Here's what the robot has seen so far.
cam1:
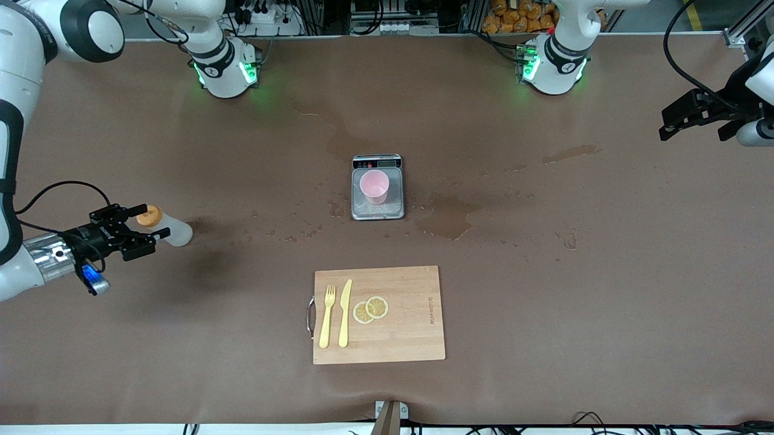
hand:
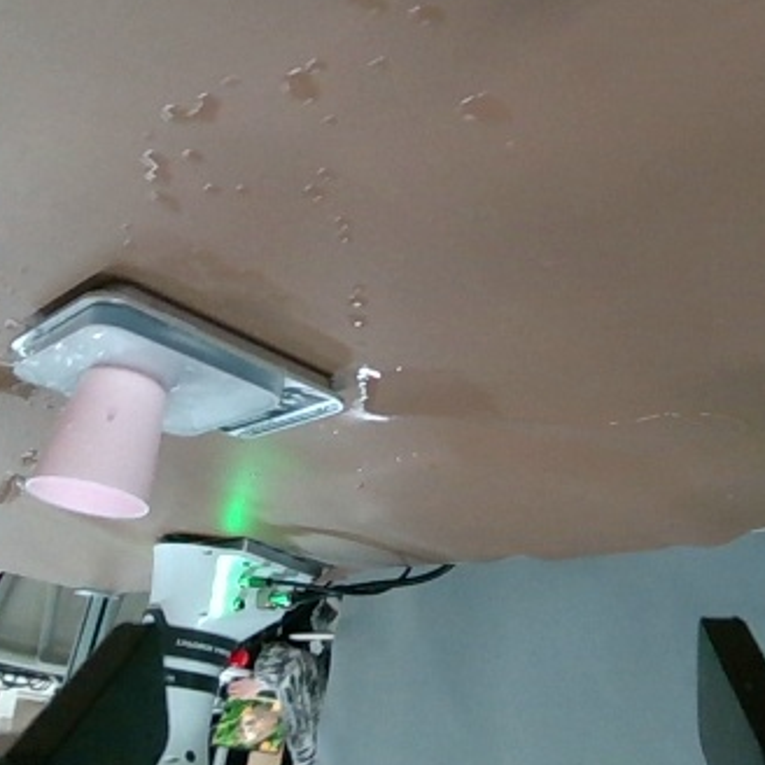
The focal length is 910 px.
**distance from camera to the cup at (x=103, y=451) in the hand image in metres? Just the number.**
0.561

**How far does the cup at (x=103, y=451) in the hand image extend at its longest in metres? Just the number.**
0.100

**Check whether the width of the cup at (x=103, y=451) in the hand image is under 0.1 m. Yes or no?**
yes

